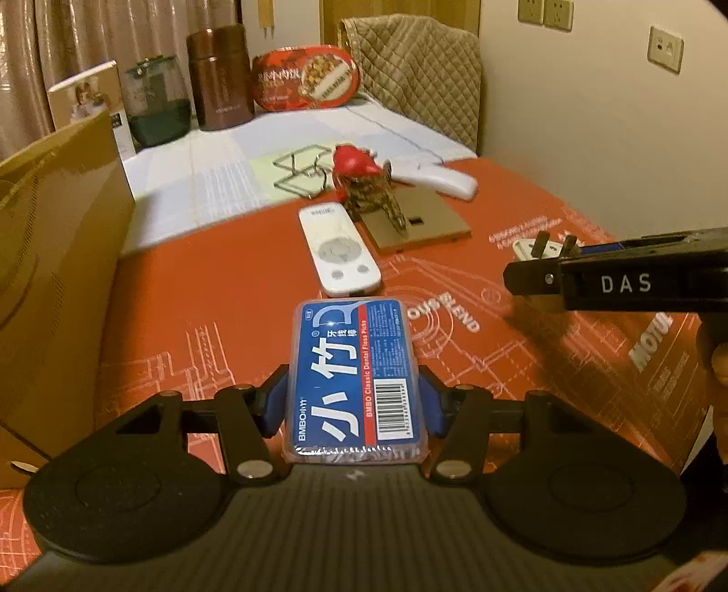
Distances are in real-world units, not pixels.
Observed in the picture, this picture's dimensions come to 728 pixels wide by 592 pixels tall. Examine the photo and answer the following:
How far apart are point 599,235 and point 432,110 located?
2.061ft

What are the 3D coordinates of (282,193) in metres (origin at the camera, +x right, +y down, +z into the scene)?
(-0.077, -0.101, 0.345)

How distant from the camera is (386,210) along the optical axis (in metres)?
0.29

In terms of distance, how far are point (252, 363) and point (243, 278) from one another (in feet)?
0.26

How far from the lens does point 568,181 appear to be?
2.424 ft

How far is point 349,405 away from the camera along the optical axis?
0.12 m

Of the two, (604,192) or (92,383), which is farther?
(604,192)

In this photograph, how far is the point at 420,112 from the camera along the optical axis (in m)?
0.76

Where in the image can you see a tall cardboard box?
(55, 255)

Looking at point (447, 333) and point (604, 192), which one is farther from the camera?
point (604, 192)

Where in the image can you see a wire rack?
(300,171)

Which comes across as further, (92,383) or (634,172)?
(634,172)

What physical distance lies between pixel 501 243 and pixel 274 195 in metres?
0.23

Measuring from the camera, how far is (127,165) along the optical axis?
45.2cm

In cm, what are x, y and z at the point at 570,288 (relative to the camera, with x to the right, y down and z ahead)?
(8.2, 0.0, 11.0)

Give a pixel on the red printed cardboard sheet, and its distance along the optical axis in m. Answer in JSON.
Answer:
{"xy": [205, 283], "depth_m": 0.248}

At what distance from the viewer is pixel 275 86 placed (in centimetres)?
55.2

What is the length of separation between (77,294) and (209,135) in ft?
1.44

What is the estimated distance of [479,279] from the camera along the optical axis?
0.24 m

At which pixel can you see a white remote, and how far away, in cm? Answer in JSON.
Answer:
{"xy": [339, 248], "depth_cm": 24.9}

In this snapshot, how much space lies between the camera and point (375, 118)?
21.02 inches

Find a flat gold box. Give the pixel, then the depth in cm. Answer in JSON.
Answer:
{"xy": [419, 221], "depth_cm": 29.0}
